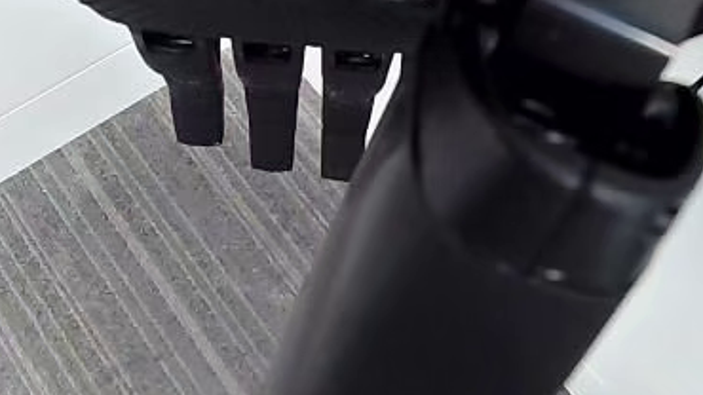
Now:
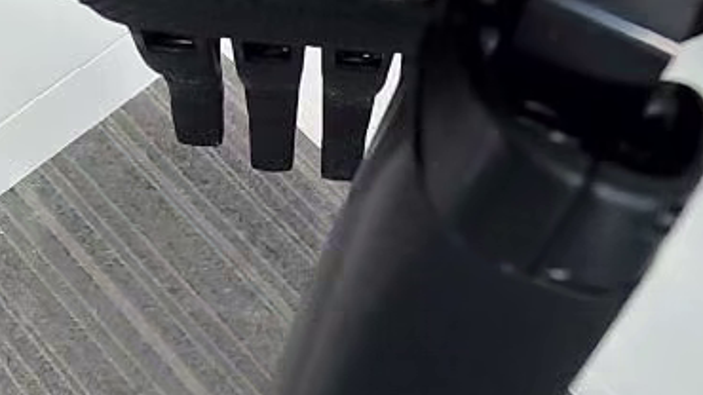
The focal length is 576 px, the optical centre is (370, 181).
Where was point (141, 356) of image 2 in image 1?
[165, 325]
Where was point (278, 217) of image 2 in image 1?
[312, 205]
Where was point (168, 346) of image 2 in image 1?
[192, 319]
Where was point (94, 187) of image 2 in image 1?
[136, 156]
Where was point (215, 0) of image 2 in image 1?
on the gripper
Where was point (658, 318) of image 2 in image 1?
[696, 336]
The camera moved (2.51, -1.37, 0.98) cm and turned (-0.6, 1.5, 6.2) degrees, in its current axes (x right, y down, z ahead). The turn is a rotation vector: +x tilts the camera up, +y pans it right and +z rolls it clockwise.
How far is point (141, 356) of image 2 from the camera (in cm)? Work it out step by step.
Match in image 1: (165, 325)
Lens distortion: small
Corrected for the turn = (165, 325) rotated by (0.6, -1.5, -6.2) degrees = (165, 342)
Disparity in x = 165 - 141 = 24 px
Pixels from centre = 165 - 370 = -205 px
Depth = (focal length × move right - pixels from centre × move ahead) / disparity = (576 × 2.51 - (-205) × 0.98) / 24 = (1445.76 - (-200.9)) / 24 = 1646.66 / 24 = 68.6 cm
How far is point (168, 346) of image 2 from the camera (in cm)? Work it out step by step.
Match in image 1: (192, 319)
Lens distortion: small
Corrected for the turn = (192, 319) rotated by (0.6, -1.5, -6.2) degrees = (192, 333)
Disparity in x = 192 - 168 = 24 px
Pixels from centre = 192 - 370 = -178 px
Depth = (focal length × move right - pixels from centre × move ahead) / disparity = (576 × 2.51 - (-178) × 0.98) / 24 = (1445.76 - (-174.44)) / 24 = 1620.2 / 24 = 67.5 cm
